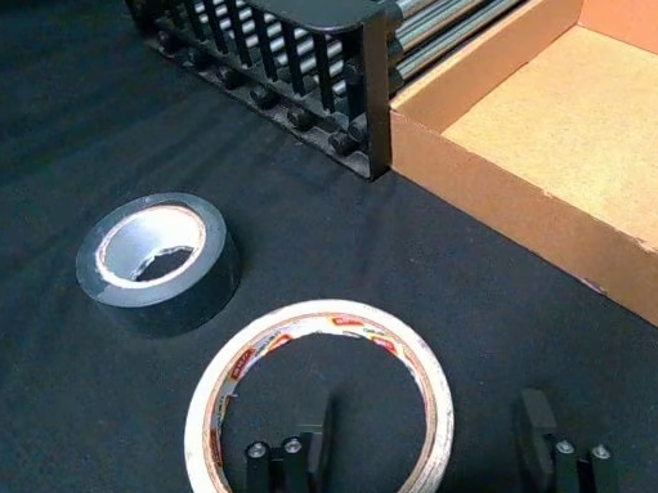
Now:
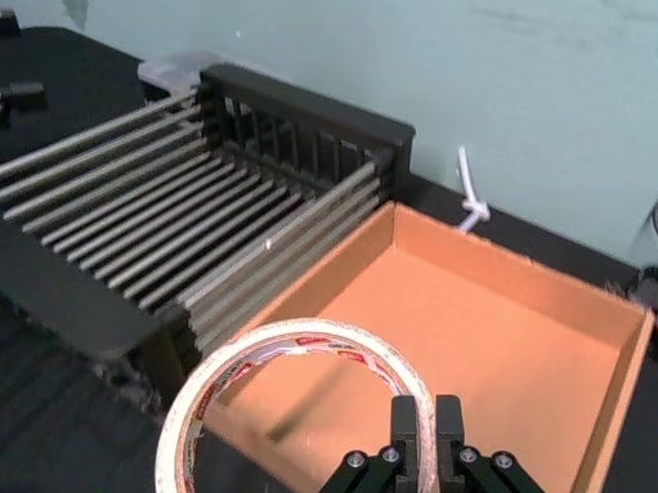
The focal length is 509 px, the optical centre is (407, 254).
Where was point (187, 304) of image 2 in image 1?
[399, 4]
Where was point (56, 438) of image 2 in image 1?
[247, 172]
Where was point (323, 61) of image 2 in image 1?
out of view
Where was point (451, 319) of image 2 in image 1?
[657, 95]
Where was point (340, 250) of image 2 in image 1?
[536, 3]
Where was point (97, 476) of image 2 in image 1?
[293, 206]
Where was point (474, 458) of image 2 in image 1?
on the gripper
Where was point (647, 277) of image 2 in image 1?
out of view
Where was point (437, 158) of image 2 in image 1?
out of view
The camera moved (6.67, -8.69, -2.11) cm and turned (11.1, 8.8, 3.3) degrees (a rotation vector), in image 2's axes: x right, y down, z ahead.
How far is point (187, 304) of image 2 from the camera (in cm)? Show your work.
In image 1: (399, 4)
Lens distortion: small
Corrected for the turn = (399, 4) rotated by (-11.1, -8.8, -3.3) degrees = (312, 117)
Parallax in y = 117 - 304 = -187 px
Pixels from centre = 117 - 254 = -137 px
Depth = (focal length * move down - pixels from centre * move ahead) / parallax = (509 * (-8.69) - (-137) * (-2.11)) / (-187) = (-4423.21 - 289.07) / (-187) = -4712.28 / (-187) = 25.2 cm
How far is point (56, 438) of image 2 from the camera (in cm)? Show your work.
In image 1: (247, 172)
Lens distortion: small
Corrected for the turn = (247, 172) rotated by (-11.1, -8.8, -3.3) degrees = (156, 282)
Parallax in y = 282 - 438 = -156 px
Pixels from centre = 282 - 254 = 28 px
Depth = (focal length * move down - pixels from centre * move ahead) / parallax = (509 * (-8.69) - 28 * (-2.11)) / (-156) = (-4423.21 - (-59.08)) / (-156) = -4364.13 / (-156) = 28.0 cm
